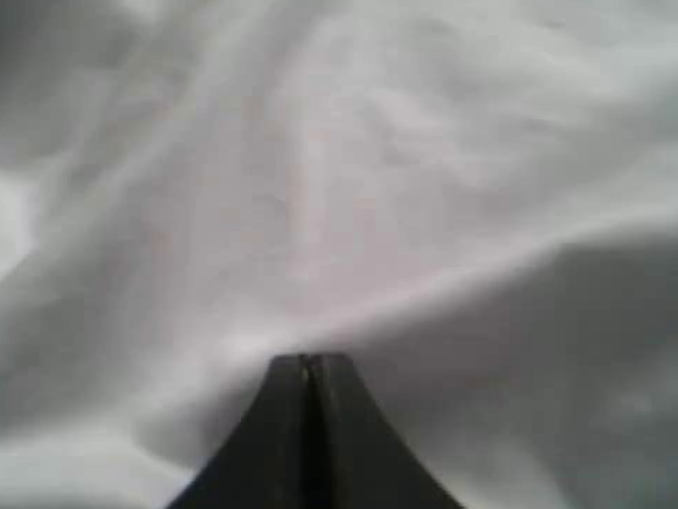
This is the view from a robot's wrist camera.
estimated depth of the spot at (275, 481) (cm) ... 7.9
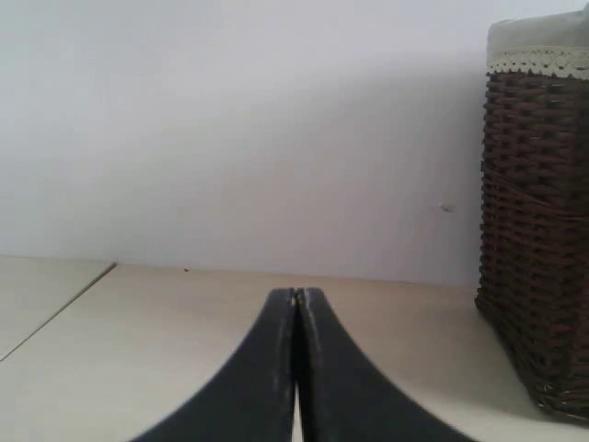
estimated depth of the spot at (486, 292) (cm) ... 57.2
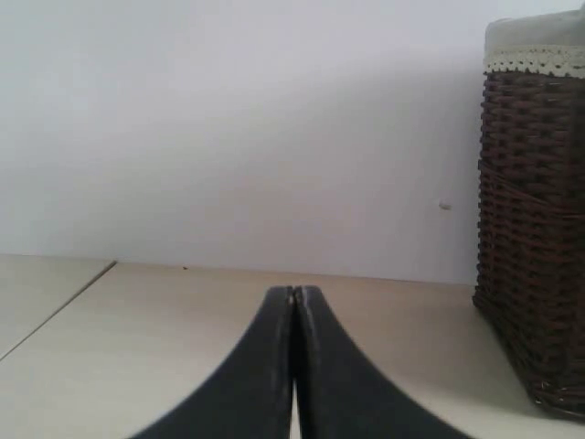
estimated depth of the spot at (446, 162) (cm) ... 60.6
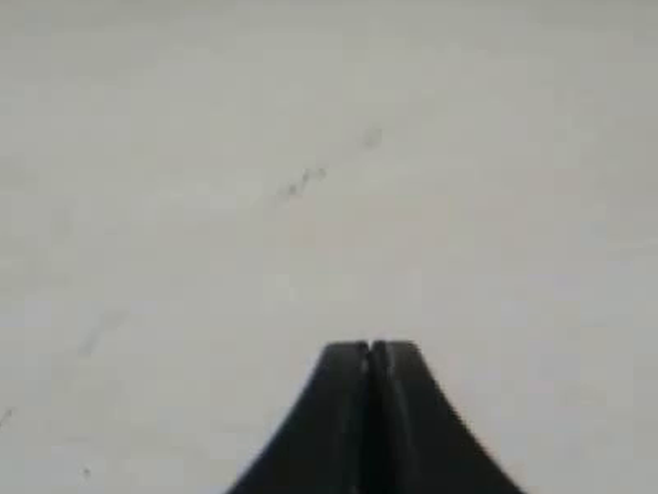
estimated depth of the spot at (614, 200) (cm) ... 24.0
